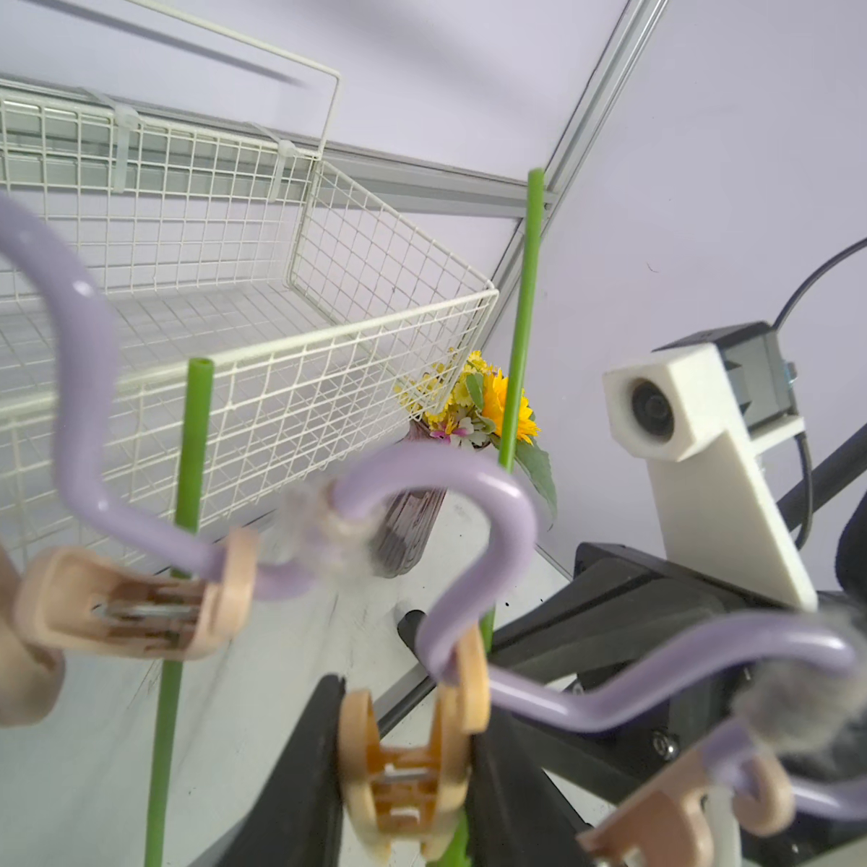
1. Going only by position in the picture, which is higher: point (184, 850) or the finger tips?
In the picture, the finger tips appear higher than point (184, 850).
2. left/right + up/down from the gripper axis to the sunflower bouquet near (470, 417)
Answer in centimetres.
The gripper should go 5.7 cm to the right and 10.6 cm down.
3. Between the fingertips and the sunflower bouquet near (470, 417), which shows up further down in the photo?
In the photo, the fingertips appear further down.
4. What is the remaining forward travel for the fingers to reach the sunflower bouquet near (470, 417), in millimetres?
341 mm in the pointing direction.
